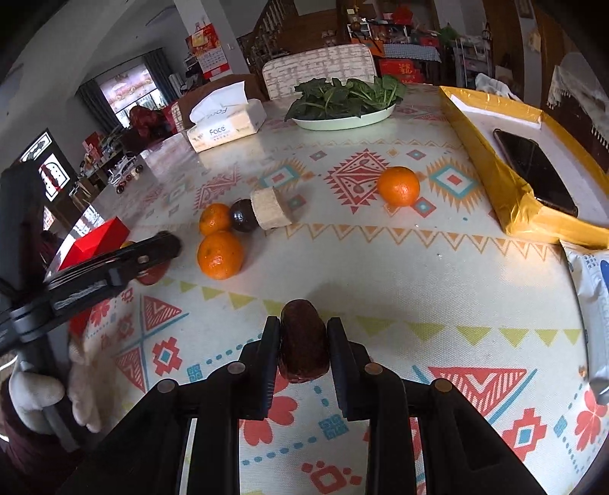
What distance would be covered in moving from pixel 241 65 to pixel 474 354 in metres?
3.054

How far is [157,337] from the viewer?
0.164m

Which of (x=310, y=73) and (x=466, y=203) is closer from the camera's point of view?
(x=466, y=203)

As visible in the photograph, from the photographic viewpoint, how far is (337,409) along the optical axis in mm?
104

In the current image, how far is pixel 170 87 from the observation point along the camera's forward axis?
174.91 inches

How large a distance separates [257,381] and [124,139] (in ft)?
13.312

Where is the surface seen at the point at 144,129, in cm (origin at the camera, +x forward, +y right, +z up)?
(254.8, -238.6, 204.0)

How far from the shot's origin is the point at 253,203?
0.585 ft

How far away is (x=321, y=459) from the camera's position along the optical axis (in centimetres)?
8.8

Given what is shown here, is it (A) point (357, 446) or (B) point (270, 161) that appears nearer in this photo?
(A) point (357, 446)

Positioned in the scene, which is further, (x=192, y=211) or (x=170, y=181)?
(x=170, y=181)

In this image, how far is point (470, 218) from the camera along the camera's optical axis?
148 millimetres

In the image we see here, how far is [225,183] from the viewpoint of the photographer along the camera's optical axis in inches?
11.11

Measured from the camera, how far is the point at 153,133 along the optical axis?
2.751 m

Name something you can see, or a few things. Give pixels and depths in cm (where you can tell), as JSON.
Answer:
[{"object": "dark brown-red date-like fruit", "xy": [303, 352], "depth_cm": 10.0}, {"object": "white-blue packet", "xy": [594, 305]}, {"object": "yellow tray", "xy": [507, 192]}, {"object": "phone", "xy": [533, 168]}]

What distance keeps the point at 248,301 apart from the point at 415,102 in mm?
435

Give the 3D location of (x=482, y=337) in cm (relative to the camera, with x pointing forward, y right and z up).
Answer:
(9.9, 10.4, -4.3)

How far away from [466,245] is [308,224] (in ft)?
0.413
